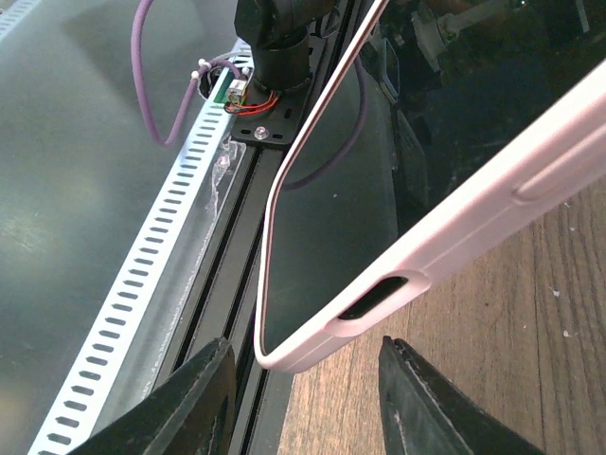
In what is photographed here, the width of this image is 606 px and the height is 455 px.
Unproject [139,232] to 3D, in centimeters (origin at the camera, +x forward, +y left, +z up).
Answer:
(34.8, 15.3, -0.5)

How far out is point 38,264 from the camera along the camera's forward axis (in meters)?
0.336

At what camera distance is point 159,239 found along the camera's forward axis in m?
0.343

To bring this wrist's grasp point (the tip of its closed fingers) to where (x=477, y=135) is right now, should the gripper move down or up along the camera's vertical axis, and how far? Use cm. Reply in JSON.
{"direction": "up", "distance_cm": 4.7}

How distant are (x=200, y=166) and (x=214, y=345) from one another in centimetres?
32.2

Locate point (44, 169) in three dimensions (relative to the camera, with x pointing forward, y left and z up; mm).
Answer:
(393, 276, 63)

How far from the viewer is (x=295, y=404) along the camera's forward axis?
0.887 ft

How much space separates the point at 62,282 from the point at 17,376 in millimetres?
79

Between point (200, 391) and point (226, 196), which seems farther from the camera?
point (226, 196)

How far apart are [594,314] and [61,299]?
443 mm

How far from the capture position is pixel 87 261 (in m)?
0.335

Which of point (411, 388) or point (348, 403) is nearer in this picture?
point (411, 388)

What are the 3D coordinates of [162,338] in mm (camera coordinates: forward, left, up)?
(297, 112, -90)

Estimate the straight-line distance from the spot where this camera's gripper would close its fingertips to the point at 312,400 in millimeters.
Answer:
199

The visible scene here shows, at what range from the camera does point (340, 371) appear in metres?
0.280

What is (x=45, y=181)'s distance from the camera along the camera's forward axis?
38.5cm

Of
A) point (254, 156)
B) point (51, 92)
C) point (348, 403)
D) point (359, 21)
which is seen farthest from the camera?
point (359, 21)

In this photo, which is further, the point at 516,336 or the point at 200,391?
the point at 516,336

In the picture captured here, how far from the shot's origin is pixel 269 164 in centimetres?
38.1

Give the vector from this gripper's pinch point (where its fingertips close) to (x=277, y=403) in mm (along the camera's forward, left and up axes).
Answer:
(177, 19, -96)

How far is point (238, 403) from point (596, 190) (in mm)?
376

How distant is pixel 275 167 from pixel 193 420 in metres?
0.327

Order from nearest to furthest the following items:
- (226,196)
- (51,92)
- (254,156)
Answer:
(226,196) → (254,156) → (51,92)

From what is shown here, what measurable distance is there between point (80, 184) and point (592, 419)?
0.484 metres

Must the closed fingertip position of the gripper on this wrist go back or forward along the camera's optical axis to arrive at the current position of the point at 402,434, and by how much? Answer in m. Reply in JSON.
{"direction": "back", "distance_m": 0.018}

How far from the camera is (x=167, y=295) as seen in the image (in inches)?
12.41

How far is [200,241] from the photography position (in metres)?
0.340
